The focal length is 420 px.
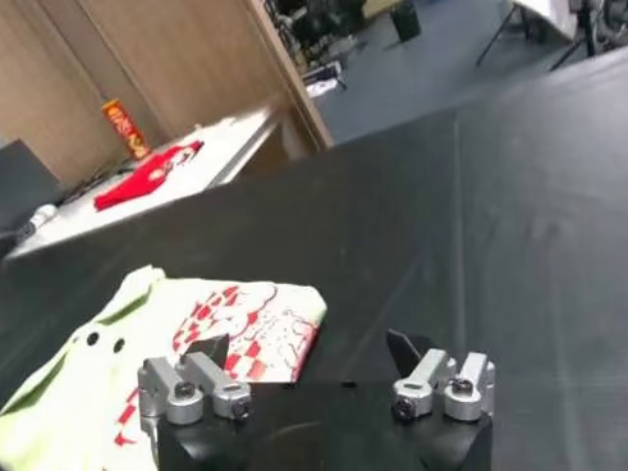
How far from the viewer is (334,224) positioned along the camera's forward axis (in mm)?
424

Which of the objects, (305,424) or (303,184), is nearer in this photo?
(305,424)

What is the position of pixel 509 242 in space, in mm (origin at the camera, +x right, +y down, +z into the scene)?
(132, 5, 292)

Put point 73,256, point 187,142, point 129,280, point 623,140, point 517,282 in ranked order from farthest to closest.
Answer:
point 187,142, point 73,256, point 129,280, point 623,140, point 517,282

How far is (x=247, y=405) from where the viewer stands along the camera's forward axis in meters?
0.148

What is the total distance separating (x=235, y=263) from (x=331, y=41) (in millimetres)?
6253

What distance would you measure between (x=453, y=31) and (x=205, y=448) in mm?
4734

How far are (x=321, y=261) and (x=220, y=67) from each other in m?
1.262

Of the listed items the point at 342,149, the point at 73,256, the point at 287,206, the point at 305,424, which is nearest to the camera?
the point at 305,424

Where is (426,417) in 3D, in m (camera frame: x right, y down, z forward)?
(0.039, 0.064, 0.148)

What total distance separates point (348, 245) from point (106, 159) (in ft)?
6.284

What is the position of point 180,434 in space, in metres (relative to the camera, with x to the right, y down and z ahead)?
(-0.044, 0.066, 0.136)

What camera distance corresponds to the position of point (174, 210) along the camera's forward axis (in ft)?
2.391

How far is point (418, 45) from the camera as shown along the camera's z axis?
14.272 ft

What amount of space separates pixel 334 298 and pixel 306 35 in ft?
20.979

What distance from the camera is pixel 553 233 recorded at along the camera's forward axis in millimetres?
281

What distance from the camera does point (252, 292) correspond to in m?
0.327

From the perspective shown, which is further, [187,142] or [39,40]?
[39,40]

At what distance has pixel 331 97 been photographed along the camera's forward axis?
14.210 ft

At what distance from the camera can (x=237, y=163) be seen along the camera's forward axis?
0.962 m

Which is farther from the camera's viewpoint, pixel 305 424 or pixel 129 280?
pixel 129 280

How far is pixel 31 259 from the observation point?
98.8cm

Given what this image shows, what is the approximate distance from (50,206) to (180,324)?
127.8cm
